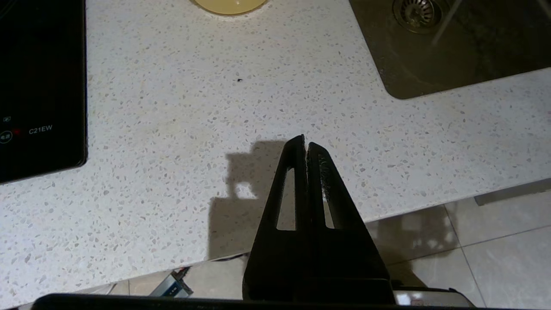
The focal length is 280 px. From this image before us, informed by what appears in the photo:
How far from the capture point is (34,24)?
0.991ft

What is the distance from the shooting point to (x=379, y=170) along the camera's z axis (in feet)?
0.808

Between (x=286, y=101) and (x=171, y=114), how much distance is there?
0.366ft

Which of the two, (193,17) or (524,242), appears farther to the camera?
(524,242)

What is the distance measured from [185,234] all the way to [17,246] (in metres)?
0.146

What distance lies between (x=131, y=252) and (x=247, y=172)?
0.387ft

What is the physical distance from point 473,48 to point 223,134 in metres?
0.264

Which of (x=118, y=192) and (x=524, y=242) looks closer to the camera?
(x=118, y=192)

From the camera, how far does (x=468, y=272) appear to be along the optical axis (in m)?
0.876

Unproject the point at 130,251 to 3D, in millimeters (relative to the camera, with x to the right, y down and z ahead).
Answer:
(-123, 77, 233)

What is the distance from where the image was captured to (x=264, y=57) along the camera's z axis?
284 millimetres

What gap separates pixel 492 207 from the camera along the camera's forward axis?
3.246ft

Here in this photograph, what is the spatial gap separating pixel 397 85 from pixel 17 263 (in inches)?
14.70

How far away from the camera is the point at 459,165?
24.5 cm

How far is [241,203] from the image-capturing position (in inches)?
9.50

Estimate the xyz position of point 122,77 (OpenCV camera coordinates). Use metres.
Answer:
(-0.158, -0.084, 0.284)

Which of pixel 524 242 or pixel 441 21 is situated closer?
pixel 441 21

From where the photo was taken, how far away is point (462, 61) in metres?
0.274

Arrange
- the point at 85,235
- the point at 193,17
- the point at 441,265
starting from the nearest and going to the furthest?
the point at 85,235 < the point at 193,17 < the point at 441,265

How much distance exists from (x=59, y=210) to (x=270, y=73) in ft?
0.756

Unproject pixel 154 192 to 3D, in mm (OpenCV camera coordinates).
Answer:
(-108, 29, 247)

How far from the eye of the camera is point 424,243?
0.923 meters

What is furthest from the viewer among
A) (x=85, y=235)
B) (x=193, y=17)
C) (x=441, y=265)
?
(x=441, y=265)
